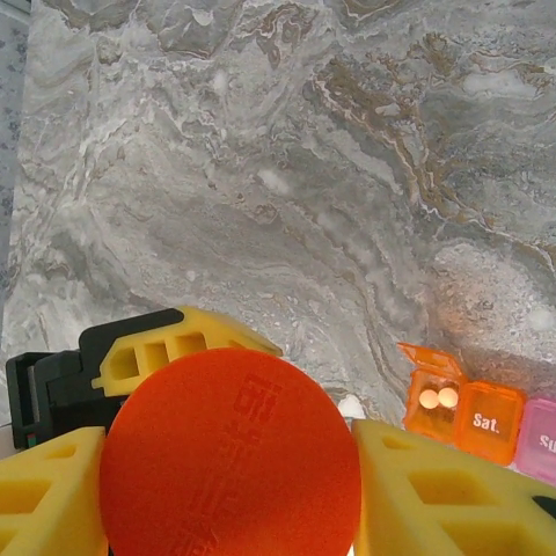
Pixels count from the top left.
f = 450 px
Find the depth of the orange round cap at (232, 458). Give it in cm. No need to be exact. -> 8
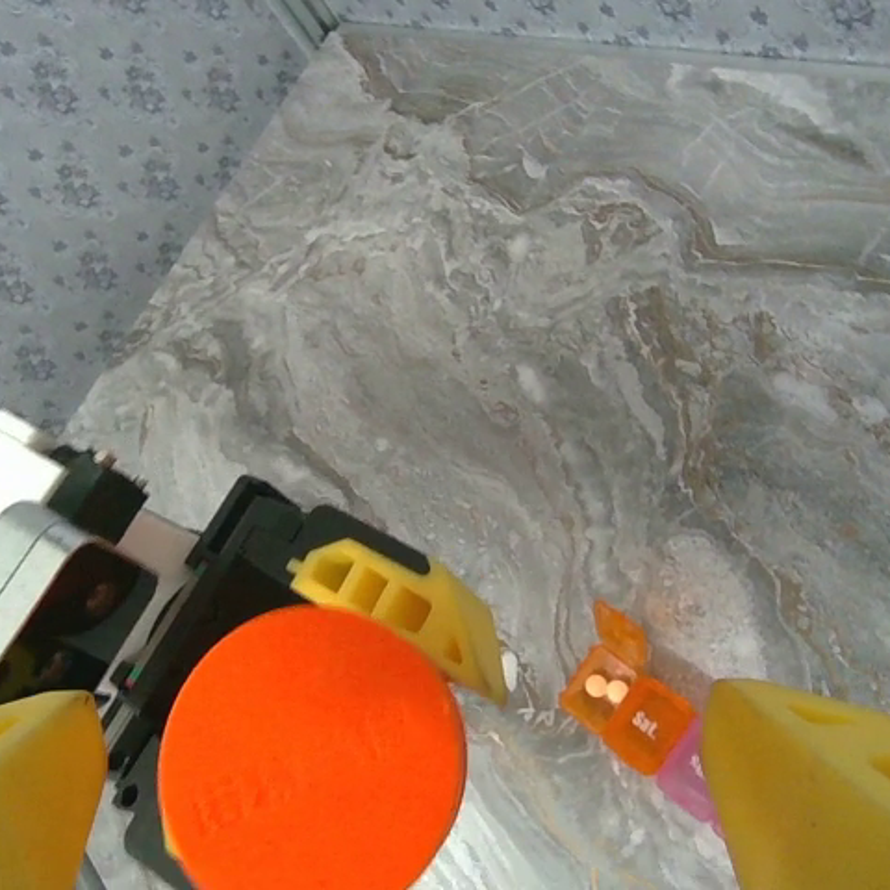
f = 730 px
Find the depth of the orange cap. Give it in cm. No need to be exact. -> 11
